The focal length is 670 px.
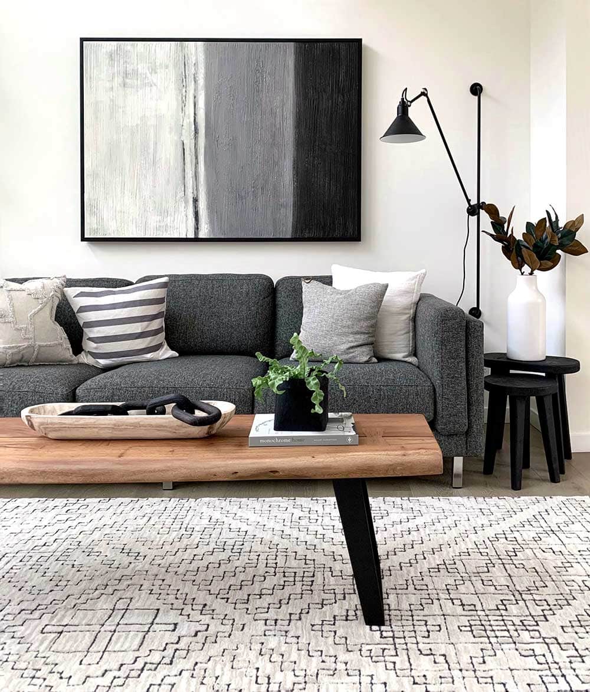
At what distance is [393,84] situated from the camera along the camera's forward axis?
361cm

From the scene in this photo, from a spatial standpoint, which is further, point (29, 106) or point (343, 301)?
point (29, 106)

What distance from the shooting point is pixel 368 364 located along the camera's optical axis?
2.84 m

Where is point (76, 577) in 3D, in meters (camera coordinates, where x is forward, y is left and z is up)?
(1.87, 0.60, -0.64)

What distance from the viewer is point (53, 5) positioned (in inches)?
140

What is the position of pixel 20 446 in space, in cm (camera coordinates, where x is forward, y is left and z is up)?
(160, 65, -24)

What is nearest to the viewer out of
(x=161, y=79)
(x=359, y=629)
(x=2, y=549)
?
(x=359, y=629)

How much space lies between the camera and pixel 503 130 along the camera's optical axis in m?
3.61

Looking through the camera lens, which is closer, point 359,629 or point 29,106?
point 359,629

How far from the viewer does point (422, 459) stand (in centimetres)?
151

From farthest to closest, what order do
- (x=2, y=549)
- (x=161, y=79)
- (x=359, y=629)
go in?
(x=161, y=79) → (x=2, y=549) → (x=359, y=629)

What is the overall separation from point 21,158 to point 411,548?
2.88m

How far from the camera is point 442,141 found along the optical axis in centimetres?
357

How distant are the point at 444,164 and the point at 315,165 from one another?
699 mm

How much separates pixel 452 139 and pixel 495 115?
0.26 meters

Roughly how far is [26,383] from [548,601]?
6.52 ft

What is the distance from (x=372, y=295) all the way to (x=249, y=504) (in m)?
1.06

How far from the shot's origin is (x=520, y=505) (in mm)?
2457

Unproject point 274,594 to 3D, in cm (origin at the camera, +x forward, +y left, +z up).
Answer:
(176, 5, -65)

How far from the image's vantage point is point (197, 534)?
7.22 feet

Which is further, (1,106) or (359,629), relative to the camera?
(1,106)

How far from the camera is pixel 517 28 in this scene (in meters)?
3.59

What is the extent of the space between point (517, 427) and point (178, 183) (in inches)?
83.0
